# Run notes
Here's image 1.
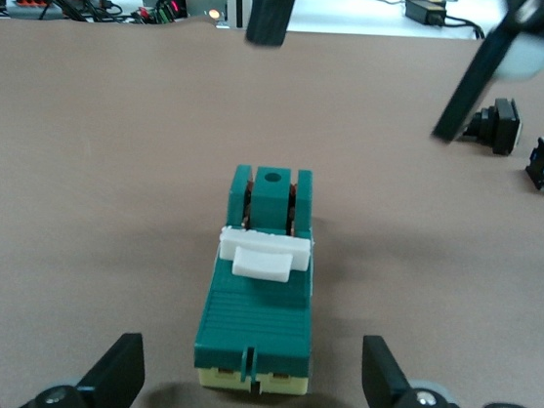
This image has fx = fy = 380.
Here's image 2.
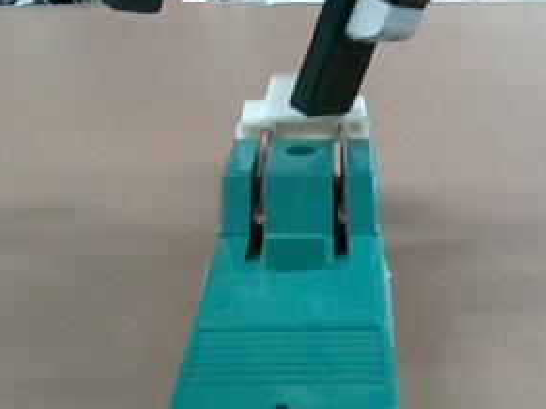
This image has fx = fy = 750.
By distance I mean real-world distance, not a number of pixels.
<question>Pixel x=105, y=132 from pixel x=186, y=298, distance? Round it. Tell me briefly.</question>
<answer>~17 cm</answer>
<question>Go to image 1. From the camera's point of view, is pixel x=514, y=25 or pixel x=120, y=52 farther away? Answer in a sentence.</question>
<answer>Pixel x=120, y=52, it's more distant.</answer>
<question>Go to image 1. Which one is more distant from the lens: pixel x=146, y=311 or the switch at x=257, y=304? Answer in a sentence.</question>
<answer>The more distant is pixel x=146, y=311.</answer>
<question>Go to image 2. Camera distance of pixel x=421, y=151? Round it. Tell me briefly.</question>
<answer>Close to 35 cm.</answer>
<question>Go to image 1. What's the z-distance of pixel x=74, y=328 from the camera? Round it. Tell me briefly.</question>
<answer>Somewhere near 18 cm.</answer>
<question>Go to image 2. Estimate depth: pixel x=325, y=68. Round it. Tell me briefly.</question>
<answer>21 cm.</answer>
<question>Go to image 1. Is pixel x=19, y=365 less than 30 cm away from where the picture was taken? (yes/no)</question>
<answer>yes</answer>
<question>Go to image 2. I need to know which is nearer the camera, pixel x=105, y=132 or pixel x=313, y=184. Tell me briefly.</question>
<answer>Pixel x=313, y=184.</answer>
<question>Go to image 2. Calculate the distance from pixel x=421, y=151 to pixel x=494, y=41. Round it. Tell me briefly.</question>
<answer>Roughly 26 cm in a straight line.</answer>
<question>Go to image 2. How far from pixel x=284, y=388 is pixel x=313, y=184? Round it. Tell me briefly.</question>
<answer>Around 7 cm.</answer>
